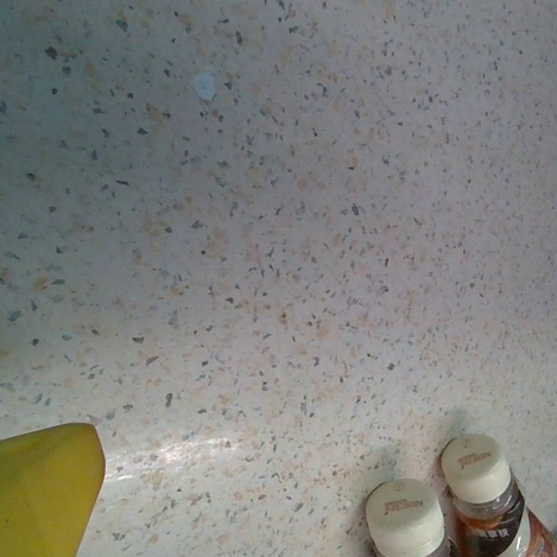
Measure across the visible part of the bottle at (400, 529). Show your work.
True size ≈ 3.1 cm
Edges: (372, 536), (443, 519)
Apparent size = √((443 − 372)² + (536 − 519)²) = 73 px
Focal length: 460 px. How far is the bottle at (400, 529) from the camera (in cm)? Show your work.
Distance = focal length × true size ÷ apparent size = 460 × 3.1 ÷ 73 = 19.5 cm
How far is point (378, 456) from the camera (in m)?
0.211
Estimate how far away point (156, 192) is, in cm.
13.0
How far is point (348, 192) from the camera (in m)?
0.178
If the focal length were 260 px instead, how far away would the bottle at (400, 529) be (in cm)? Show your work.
Distance = focal length × true size ÷ apparent size = 260 × 3.1 ÷ 73 = 11.0 cm
